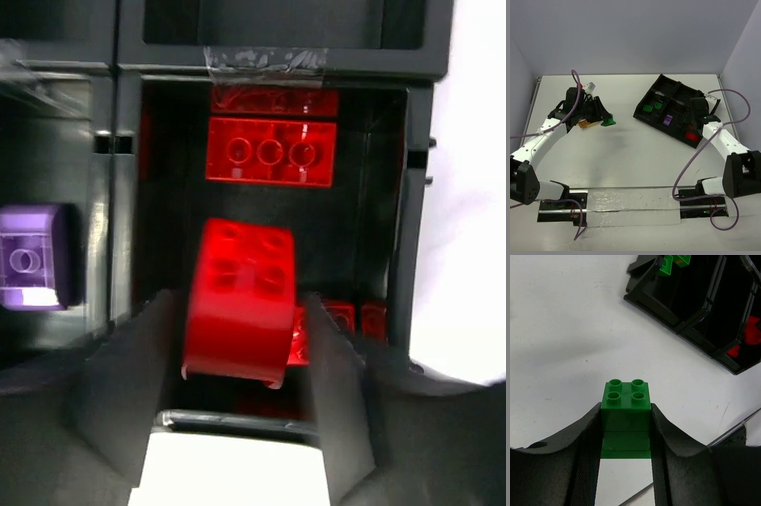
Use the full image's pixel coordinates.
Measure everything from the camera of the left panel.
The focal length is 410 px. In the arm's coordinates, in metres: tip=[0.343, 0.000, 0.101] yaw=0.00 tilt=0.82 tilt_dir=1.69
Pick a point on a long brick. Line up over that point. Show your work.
Long brick: at (272, 150)
Going straight down, the gripper lands at: (236, 302)
Error right in the image ≈ 0.007 m
Error up in the image ≈ 0.064 m
Image right, in the arm's axes = (cos(yaw), sin(yaw)) = (cos(0.00), sin(0.00)) = (1.000, 0.000)
Image up, in the arm's axes = (-sin(yaw), cos(yaw)) = (0.000, 1.000)
Move = error right × image right + error up × image up = 0.007 × (1.000, 0.000) + 0.064 × (0.000, 1.000) = (0.007, 0.064) m
Target = tip + move = (0.343, 0.000) + (0.007, 0.064) = (0.350, 0.064) m
Length of the move = √(0.007² + 0.064²) = 0.064 m
Lined up already (within 0.02 m)? 0.064 ≥ 0.02, so no
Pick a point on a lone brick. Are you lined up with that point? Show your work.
Lone brick: at (32, 258)
Going straight down, the gripper lands at: (236, 302)
Error right in the image ≈ -0.125 m
Error up in the image ≈ 0.009 m
Image right, in the arm's axes = (cos(yaw), sin(yaw)) = (cos(0.00), sin(0.00)) = (1.000, 0.000)
Image up, in the arm's axes = (-sin(yaw), cos(yaw)) = (0.000, 1.000)
Move = error right × image right + error up × image up = -0.125 × (1.000, 0.000) + 0.009 × (0.000, 1.000) = (-0.125, 0.009) m
Target = tip + move = (0.343, 0.000) + (-0.125, 0.009) = (0.218, 0.009) m
Length of the move = √((-0.125)² + 0.009²) = 0.125 m
Lined up (within 0.02 m)? 0.125 ≥ 0.02, so no
